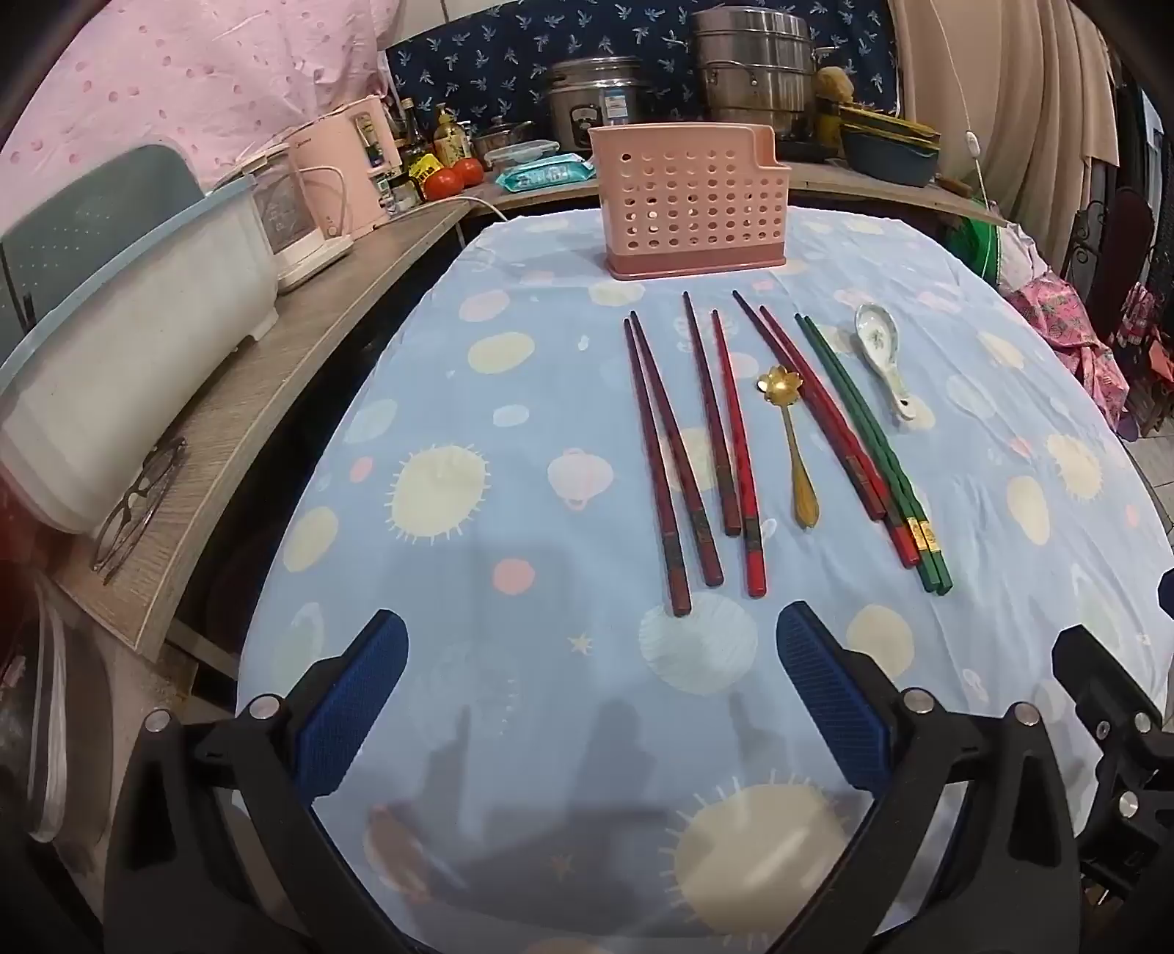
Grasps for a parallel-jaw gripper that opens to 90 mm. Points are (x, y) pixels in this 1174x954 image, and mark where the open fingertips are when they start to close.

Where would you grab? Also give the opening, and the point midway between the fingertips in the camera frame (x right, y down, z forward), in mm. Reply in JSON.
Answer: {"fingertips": [[830, 339], [919, 350]], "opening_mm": 80, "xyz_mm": [216, -98, 278]}

